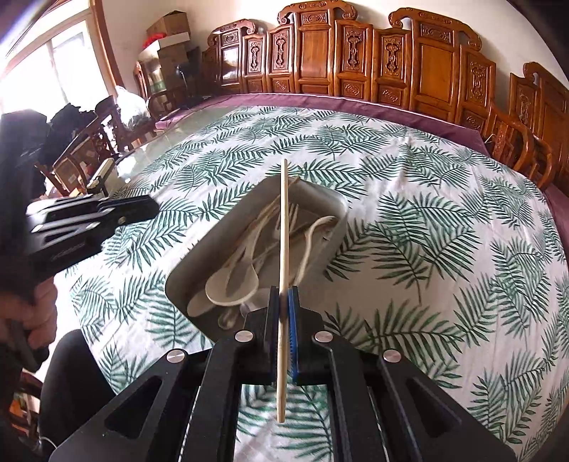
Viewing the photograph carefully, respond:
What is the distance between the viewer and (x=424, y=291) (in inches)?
8.29

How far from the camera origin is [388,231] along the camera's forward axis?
27.0cm

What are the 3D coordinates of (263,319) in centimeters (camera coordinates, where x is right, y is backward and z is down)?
(-0.9, -9.3, 3.5)

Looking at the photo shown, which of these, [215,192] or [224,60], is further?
[224,60]

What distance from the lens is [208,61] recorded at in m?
1.30

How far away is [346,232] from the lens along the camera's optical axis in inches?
10.95

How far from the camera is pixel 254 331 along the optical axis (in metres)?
0.09

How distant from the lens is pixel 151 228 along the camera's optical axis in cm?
34.0

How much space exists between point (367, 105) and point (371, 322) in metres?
1.08

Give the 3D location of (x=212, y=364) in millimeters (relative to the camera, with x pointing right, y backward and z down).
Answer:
(-24, -63, 42)

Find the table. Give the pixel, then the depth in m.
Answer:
(426,213), 0.281 m

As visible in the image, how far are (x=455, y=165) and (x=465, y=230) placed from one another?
0.21 metres

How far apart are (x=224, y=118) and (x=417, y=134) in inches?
23.92

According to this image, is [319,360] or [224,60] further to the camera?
[224,60]

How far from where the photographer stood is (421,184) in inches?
12.64

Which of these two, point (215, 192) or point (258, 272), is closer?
point (258, 272)

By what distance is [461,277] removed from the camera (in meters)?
0.21

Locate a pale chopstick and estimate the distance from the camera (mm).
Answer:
(283, 220), 153 mm

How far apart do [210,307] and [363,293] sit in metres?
0.17

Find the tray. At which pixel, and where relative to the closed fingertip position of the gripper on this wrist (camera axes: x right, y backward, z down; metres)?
[199, 256], offset (-0.095, -0.105, -0.018)
